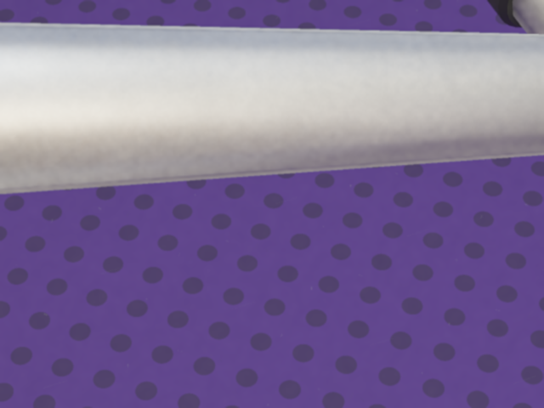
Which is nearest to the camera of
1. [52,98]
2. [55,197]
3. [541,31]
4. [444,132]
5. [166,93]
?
[52,98]

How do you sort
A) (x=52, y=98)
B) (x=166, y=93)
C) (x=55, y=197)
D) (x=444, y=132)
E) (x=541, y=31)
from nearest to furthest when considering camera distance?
(x=52, y=98), (x=166, y=93), (x=444, y=132), (x=541, y=31), (x=55, y=197)

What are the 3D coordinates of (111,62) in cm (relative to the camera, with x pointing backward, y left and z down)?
(-40.7, 4.6, -4.0)

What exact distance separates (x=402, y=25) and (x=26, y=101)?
1.66 m

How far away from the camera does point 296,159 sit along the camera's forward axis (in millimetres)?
466

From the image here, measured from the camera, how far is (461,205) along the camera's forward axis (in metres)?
1.80

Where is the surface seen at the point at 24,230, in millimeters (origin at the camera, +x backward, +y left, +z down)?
(-1780, 308, 33)

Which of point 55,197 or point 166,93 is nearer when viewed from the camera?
point 166,93

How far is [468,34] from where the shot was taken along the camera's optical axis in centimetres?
53.8

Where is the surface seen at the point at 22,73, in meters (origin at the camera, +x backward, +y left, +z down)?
(-0.386, 0.067, -0.035)

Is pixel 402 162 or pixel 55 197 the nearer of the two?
pixel 402 162

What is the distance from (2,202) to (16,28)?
1.44 meters

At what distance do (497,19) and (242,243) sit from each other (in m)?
0.53

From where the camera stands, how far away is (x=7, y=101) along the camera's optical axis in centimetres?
38.1

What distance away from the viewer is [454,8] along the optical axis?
2028 mm

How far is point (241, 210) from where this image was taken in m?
1.80

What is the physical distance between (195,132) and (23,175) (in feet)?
0.19

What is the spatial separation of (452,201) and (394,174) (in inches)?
3.30

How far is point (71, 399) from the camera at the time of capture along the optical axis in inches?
63.99

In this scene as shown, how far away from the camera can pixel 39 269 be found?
5.717 ft

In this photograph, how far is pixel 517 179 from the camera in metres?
1.83

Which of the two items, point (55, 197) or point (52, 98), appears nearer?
point (52, 98)

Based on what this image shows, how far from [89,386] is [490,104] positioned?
3.875ft
